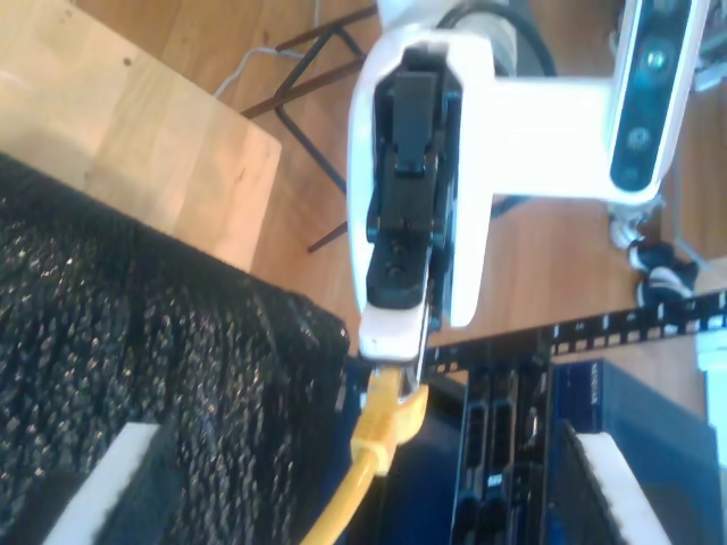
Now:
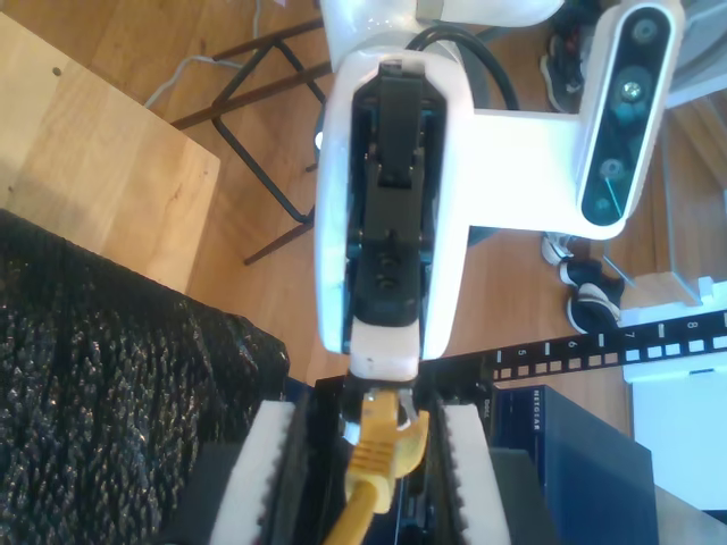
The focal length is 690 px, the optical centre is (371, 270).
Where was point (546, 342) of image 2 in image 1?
[605, 315]
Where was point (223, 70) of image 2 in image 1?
[285, 61]
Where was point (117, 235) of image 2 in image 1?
[186, 217]
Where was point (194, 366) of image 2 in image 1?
[258, 340]
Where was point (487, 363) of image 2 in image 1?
[544, 337]
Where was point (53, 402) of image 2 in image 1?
[129, 372]
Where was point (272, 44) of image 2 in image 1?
[332, 32]
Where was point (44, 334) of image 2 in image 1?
[119, 308]
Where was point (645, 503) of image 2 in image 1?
[711, 482]
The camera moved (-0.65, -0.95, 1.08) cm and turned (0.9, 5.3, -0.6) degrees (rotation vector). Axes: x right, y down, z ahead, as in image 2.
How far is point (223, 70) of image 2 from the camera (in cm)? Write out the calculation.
Match in image 1: (285, 61)
Lens distortion: small
Corrected for the turn = (285, 61) rotated by (-0.9, -5.3, 0.6) degrees = (222, 68)
Parallax in y = 68 - 70 = -2 px, too small to triangulate
Estimated depth ≈ 195.1 cm
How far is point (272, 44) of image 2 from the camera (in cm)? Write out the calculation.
Match in image 1: (332, 32)
Lens distortion: small
Corrected for the turn = (332, 32) rotated by (-0.9, -5.3, 0.6) degrees = (270, 41)
Parallax in y = 41 - 44 = -3 px, too small to triangulate
Estimated depth ≈ 178.8 cm
